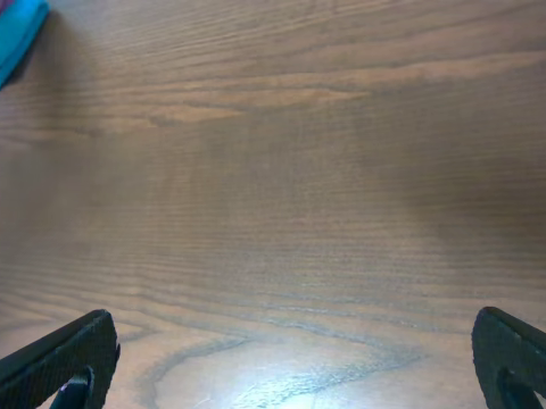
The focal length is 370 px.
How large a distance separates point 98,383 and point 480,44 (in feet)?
0.952

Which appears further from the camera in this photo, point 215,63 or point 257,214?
point 215,63

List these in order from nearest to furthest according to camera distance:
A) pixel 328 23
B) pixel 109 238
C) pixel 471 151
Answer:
1. pixel 471 151
2. pixel 328 23
3. pixel 109 238

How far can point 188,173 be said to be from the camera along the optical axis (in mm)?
322

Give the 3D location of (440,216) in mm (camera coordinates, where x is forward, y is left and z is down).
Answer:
(229, -107, 8)

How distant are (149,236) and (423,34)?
27.1 centimetres

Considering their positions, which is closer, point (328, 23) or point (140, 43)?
point (328, 23)

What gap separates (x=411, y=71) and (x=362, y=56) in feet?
0.136

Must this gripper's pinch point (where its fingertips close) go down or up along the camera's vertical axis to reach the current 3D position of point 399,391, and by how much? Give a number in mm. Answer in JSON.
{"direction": "down", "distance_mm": 75}

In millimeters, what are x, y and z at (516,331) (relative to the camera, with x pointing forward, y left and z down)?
(76, -52, 27)

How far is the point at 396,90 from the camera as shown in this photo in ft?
0.870

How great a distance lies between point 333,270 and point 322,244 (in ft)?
0.065

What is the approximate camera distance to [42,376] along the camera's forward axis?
0.071 meters

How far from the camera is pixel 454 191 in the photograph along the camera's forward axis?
0.755 feet

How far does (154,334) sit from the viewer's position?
0.950ft

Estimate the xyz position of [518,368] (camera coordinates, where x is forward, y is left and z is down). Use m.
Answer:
(0.075, -0.052, 0.035)

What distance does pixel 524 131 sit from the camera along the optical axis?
0.222m

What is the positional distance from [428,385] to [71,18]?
54.7 cm

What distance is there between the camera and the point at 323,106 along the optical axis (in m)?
0.286

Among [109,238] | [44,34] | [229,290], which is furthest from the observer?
[44,34]

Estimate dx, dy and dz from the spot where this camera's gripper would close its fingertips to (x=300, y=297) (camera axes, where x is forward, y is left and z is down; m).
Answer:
(0.156, -0.015, 0.029)

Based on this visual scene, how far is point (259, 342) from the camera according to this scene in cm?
25.4

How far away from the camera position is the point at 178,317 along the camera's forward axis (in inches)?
11.23

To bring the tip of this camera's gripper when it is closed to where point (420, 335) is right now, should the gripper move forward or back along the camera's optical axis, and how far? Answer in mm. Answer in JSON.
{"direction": "forward", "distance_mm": 121}

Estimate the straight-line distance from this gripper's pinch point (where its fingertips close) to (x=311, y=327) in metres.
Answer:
0.157

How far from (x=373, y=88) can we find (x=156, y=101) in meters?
0.209

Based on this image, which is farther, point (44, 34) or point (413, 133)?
point (44, 34)
